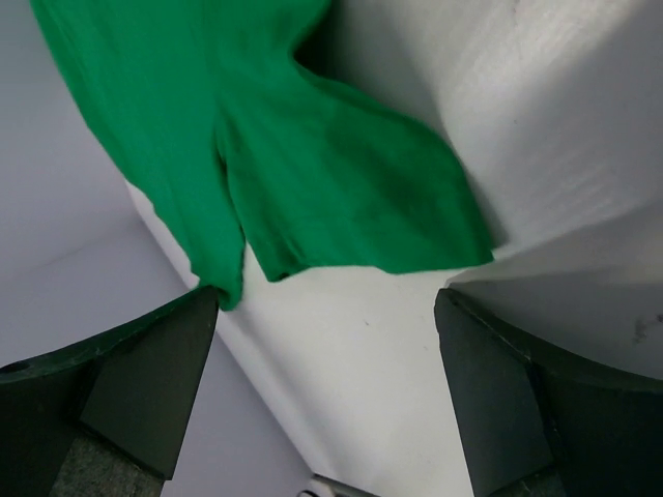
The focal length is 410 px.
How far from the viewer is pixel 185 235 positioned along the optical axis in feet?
1.703

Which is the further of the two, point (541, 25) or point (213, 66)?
point (213, 66)

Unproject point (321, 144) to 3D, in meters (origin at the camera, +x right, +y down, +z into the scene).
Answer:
(-0.007, -0.039, 0.156)

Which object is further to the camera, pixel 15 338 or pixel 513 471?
pixel 15 338

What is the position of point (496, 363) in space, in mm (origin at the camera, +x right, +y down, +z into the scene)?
(36, 27, 92)

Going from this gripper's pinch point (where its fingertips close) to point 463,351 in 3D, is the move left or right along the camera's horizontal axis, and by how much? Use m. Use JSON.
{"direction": "right", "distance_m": 0.041}

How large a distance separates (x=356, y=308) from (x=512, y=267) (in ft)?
0.370

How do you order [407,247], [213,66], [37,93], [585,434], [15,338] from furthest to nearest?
1. [15,338]
2. [37,93]
3. [213,66]
4. [407,247]
5. [585,434]

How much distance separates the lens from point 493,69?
0.092 meters

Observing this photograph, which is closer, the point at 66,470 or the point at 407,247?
the point at 66,470

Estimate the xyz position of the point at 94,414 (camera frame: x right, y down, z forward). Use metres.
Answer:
(-0.047, 0.032, 0.077)

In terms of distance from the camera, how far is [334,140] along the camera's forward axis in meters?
0.150

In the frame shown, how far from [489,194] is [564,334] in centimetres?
4.6

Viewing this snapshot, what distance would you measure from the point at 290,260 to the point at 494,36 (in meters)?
0.176

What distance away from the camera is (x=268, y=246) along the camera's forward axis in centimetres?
25.1

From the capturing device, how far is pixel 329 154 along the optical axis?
156 millimetres

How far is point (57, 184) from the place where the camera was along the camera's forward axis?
0.748 metres

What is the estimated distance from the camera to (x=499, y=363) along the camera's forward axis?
0.091 meters

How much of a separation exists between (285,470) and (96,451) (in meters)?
0.867

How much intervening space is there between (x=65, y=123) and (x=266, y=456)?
2.368 feet

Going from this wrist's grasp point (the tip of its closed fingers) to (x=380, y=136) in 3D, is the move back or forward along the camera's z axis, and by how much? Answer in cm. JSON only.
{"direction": "back", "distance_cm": 2.0}

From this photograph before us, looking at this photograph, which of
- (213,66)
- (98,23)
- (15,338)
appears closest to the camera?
(213,66)

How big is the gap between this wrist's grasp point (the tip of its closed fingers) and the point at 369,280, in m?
0.047

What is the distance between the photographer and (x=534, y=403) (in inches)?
2.92

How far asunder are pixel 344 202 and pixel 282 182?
0.175 ft

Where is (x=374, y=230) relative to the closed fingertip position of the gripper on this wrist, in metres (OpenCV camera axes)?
(0.019, -0.025, 0.008)

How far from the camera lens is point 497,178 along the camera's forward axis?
106 mm
